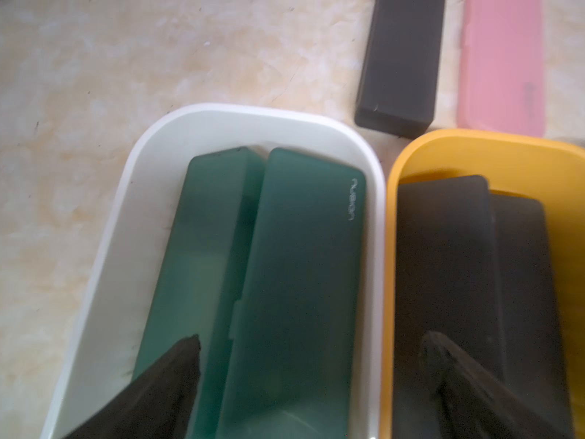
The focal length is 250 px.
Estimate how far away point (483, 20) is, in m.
0.262
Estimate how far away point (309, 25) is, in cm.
27.3
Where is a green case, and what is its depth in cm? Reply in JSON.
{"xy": [293, 325], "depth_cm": 13.9}
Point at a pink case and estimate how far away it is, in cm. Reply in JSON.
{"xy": [502, 93], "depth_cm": 23.9}
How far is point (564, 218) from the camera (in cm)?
18.9
